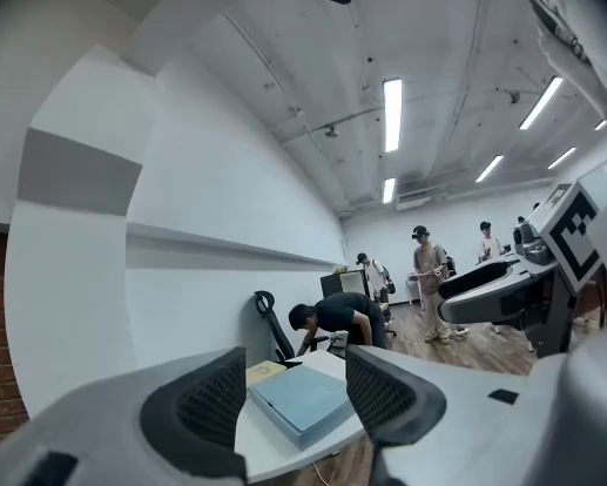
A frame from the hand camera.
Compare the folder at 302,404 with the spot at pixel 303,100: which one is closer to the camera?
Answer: folder at 302,404
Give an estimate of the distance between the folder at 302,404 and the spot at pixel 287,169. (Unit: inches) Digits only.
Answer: 100.4
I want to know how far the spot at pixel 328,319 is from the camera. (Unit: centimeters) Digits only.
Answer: 135.7
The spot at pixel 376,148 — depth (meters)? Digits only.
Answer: 3.276
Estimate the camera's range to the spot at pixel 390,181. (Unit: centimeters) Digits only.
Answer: 380.6
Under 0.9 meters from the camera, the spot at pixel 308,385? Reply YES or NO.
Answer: YES
